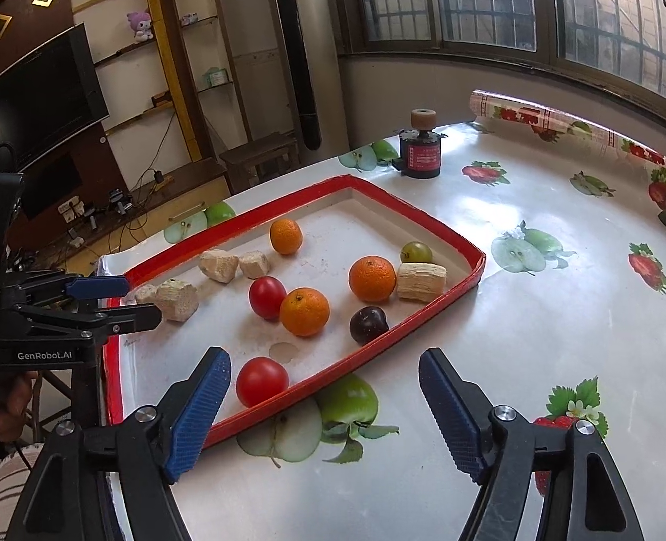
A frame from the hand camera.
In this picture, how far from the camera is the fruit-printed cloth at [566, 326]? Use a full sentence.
Looking through the camera, the fruit-printed cloth at [566, 326] is about 19.3 cm away.
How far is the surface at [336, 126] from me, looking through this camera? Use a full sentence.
The camera sees the surface at [336, 126] at a depth of 191.3 cm.
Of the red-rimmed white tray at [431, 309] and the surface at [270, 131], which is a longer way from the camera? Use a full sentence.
Seen from the camera, of the red-rimmed white tray at [431, 309] and the surface at [270, 131] the further one is the surface at [270, 131].
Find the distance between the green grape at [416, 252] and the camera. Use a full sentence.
In camera coordinates, the green grape at [416, 252] has a depth of 24.6 cm.
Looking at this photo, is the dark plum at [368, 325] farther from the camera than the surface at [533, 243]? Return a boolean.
False
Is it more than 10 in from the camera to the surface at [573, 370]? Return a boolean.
False
